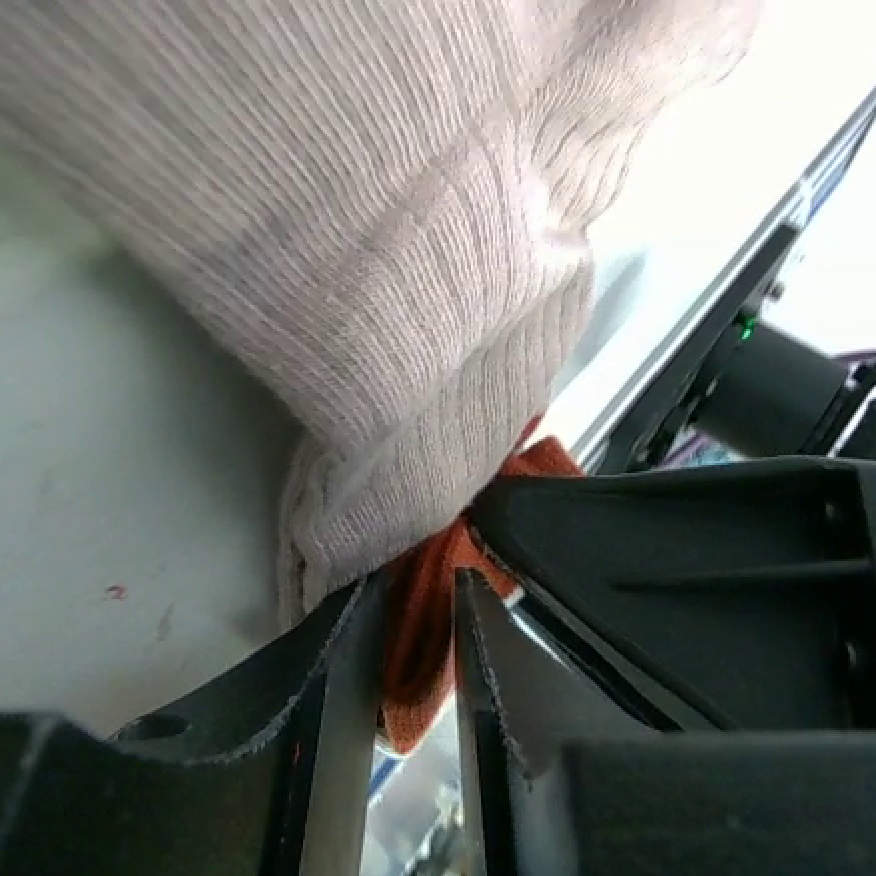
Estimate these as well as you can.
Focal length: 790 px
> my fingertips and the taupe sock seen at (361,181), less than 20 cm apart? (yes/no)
yes
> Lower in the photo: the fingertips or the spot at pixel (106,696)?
the spot at pixel (106,696)
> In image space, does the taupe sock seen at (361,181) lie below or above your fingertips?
above
